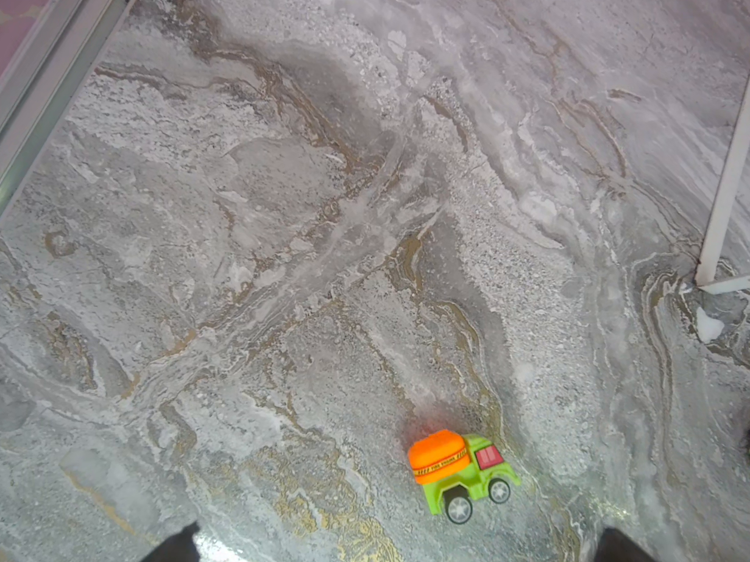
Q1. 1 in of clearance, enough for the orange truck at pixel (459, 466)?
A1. No

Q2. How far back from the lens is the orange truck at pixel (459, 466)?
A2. Approximately 20.2 cm

